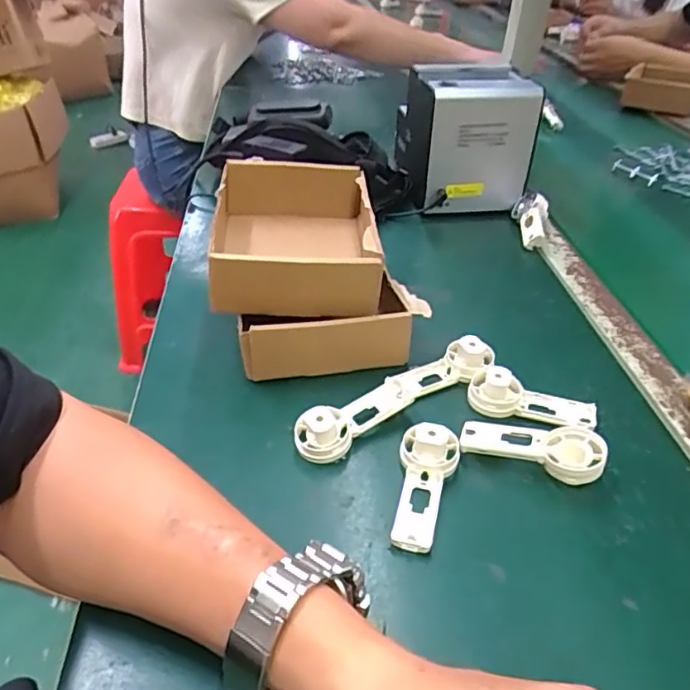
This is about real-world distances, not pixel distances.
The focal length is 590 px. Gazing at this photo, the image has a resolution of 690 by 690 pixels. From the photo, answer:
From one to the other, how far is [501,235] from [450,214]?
0.220 feet

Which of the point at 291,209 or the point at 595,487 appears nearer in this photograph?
the point at 595,487

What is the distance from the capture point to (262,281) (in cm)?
43.5

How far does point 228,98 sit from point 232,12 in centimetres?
16.0

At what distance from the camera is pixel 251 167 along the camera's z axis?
539 mm

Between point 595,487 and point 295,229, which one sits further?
point 295,229

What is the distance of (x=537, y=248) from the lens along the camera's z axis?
658 mm

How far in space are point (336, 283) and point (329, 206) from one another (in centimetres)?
16.2

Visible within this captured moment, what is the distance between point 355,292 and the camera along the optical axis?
44.6cm

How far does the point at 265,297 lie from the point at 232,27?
0.799m

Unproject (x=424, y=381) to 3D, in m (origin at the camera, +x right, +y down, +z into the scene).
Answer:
(0.064, 0.030, 0.475)

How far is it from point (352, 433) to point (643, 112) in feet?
3.875

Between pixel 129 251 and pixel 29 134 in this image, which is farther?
pixel 29 134

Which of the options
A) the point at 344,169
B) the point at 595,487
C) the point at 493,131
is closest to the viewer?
the point at 595,487

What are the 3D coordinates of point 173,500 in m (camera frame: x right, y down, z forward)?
(-0.087, 0.079, 0.297)

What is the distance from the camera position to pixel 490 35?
7.242 ft

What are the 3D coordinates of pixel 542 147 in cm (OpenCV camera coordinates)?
(35.9, -35.9, 106.9)

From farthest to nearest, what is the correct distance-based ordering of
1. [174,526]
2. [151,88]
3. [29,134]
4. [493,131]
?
[29,134] > [151,88] > [493,131] > [174,526]

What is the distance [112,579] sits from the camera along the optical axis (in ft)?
0.944

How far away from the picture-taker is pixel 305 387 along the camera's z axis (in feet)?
1.514

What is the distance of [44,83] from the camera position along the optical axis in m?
2.028

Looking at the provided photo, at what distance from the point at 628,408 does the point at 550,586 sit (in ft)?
0.581

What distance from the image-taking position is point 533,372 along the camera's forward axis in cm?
50.5
